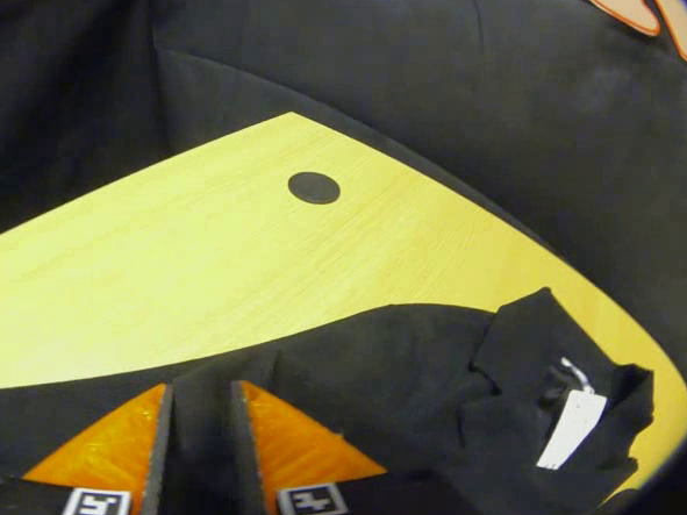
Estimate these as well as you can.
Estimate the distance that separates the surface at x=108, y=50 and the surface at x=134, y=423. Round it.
35in
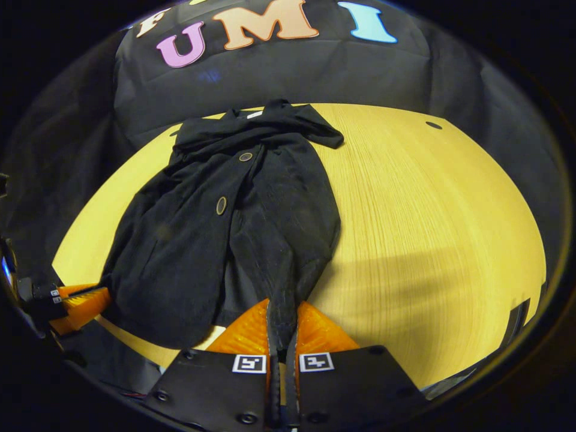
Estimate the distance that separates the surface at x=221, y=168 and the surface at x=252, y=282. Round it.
8in
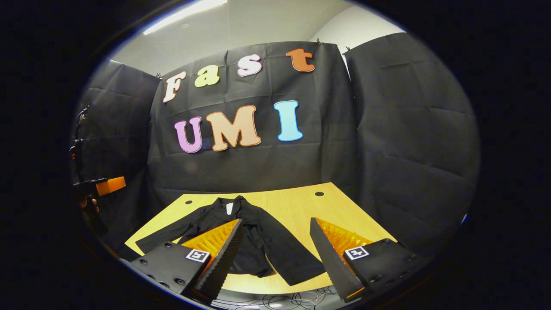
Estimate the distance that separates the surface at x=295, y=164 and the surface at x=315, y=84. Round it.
27in
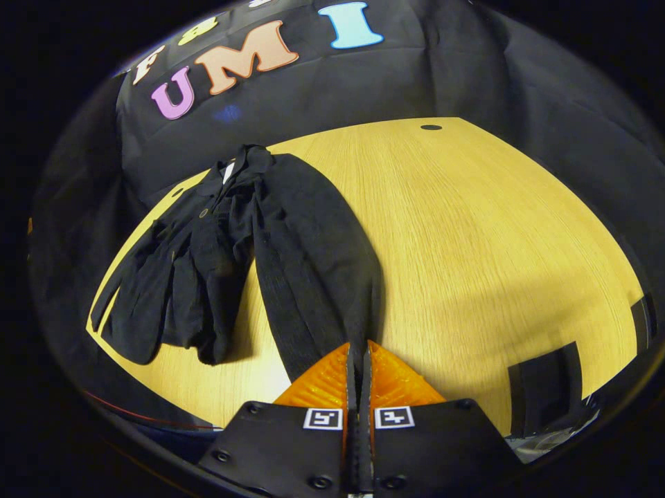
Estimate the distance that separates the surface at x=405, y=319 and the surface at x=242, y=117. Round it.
37in
